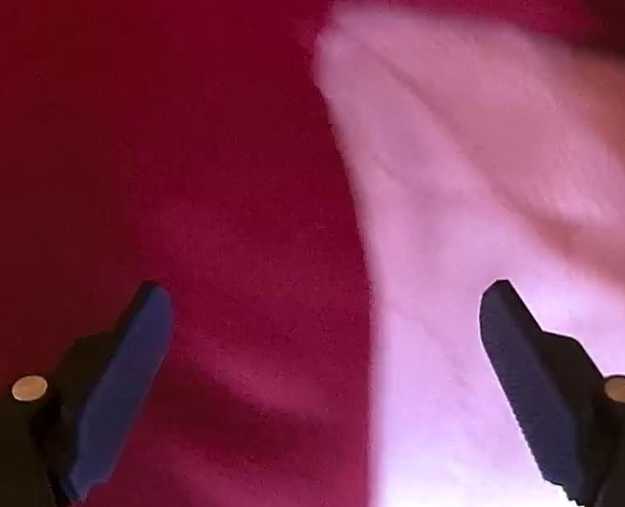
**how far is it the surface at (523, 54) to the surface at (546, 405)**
around 20.3 cm

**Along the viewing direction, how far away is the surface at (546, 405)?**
around 7.9 cm

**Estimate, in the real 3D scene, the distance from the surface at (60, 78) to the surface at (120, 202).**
around 7.0 cm

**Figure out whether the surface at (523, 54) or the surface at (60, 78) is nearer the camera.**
the surface at (60, 78)

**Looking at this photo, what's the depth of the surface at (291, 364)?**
around 16.4 cm

